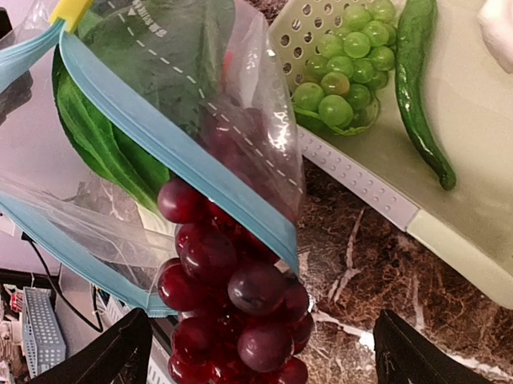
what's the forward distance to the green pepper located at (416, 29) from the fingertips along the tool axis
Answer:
Approximately 5 inches.
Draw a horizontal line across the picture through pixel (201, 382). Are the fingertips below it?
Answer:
No.
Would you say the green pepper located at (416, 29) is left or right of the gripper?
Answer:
Right.
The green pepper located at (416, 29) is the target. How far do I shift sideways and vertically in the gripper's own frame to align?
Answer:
4 inches right; 4 inches up.
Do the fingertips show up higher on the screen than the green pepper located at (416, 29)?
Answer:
No.
